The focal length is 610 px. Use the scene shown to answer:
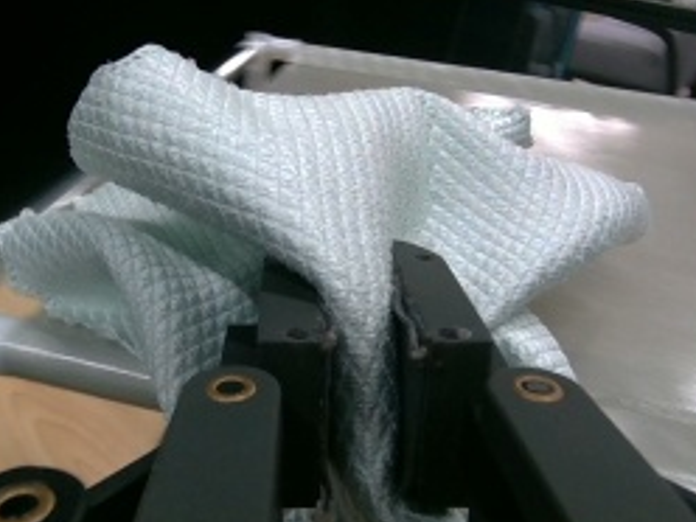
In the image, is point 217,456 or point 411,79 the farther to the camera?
point 411,79

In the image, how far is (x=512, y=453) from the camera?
64mm

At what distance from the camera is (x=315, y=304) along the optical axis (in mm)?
84

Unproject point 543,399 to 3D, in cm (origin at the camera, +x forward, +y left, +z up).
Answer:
(7.0, -2.1, -1.5)

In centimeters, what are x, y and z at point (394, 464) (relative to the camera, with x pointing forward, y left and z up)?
(8.3, -0.6, -2.7)

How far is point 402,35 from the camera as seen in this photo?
1527mm

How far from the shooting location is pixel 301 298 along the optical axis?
85mm

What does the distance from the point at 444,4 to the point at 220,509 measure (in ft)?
5.133

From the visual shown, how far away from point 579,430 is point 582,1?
1509 mm

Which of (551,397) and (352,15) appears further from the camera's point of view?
(352,15)

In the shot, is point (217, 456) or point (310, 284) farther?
point (310, 284)

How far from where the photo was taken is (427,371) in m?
0.075

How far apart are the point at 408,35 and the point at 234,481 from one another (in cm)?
158.4

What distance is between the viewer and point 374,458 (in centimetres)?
8.2

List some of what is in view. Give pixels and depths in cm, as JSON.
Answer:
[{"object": "cloth", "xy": [310, 206], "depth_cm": 9.1}]

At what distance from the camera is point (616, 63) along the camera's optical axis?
3052 mm

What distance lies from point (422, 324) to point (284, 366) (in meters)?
0.018

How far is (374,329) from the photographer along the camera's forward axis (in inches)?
3.34
